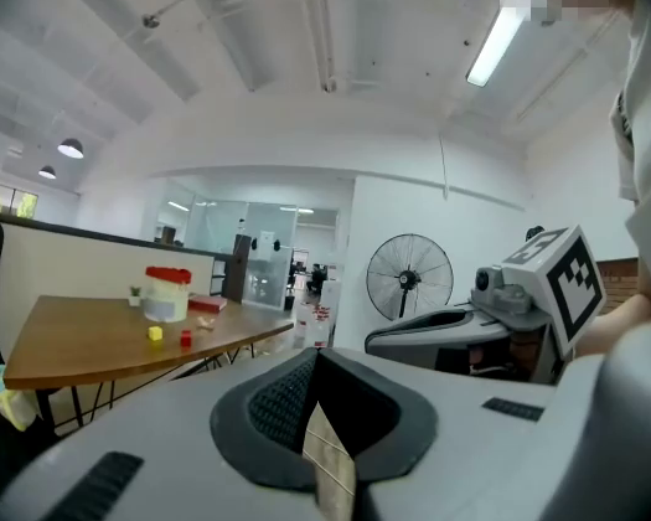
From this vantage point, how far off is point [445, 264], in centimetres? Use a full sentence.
The distance between the lens and point [445, 264] is 156.1 centimetres.
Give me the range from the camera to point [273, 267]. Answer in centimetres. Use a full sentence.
The range from the camera to point [273, 267] is 405.4 centimetres.
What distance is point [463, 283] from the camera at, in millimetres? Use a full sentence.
Point [463, 283] lies at roughly 1798 millimetres from the camera.
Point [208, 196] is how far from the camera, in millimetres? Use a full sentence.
The range from the camera to point [208, 196] is 4187 millimetres.
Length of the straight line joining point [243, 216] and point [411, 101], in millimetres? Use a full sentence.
The distance from point [243, 216] to point [411, 101] is 3980 millimetres.
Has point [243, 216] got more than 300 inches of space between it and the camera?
No.
